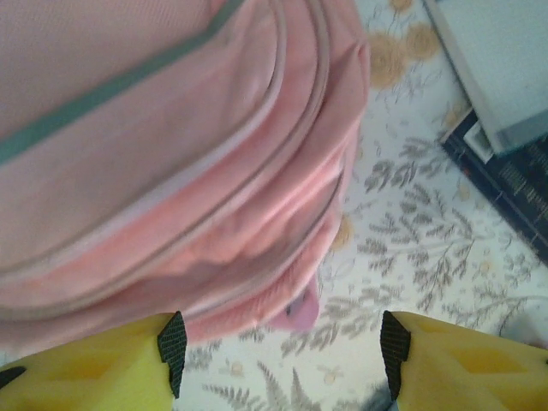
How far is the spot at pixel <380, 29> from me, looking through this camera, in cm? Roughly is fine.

27 cm or so.

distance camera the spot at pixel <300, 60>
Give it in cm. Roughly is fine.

Looks like 20 cm.

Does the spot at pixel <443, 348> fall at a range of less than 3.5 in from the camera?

Yes.

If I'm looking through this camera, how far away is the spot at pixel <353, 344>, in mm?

Its depth is about 263 mm.

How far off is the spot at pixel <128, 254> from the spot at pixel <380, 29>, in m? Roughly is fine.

My estimate is 0.25 m.

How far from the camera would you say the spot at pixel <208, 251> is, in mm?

About 193 mm.

